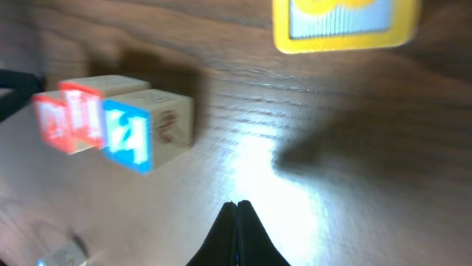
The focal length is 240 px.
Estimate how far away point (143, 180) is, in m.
0.159
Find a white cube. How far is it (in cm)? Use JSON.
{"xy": [150, 114], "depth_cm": 9.5}
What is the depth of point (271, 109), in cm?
10.1
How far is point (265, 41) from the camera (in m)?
0.093
